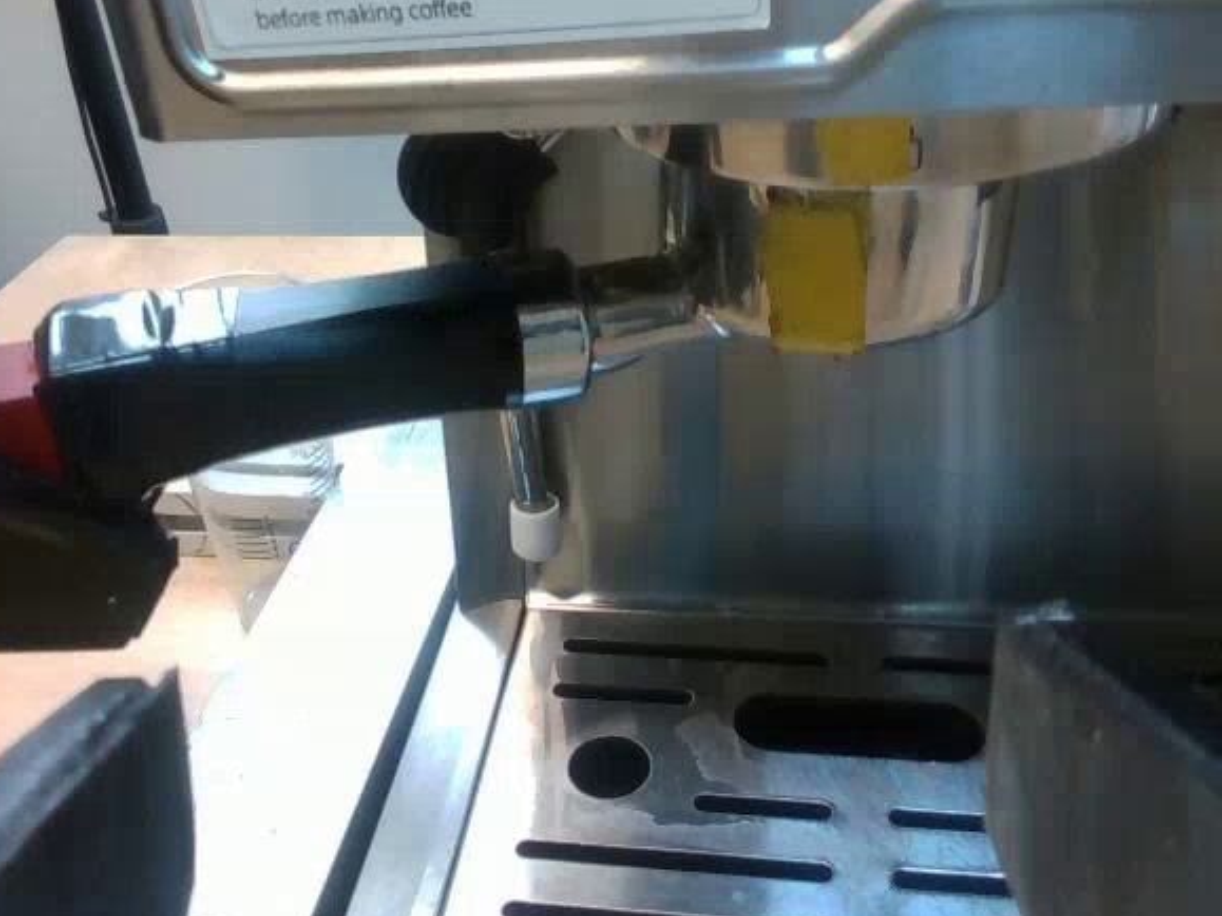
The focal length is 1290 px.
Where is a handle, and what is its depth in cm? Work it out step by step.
Location: (163, 385)
Opposite edges: (47, 409), (521, 333)
Size in the image = √((521 - 47)² + (409 - 333)²) = 480 px
Physical size ≈ 7.2 cm
Distance = focal length × physical size / size in the image = 1290 × 7.2 / 480 = 19.4 cm
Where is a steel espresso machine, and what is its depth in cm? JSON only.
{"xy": [811, 332], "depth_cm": 21.3}
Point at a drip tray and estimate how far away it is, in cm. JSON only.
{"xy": [695, 771], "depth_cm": 29.3}
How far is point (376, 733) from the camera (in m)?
0.32
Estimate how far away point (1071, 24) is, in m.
0.14
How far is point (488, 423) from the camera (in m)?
0.33
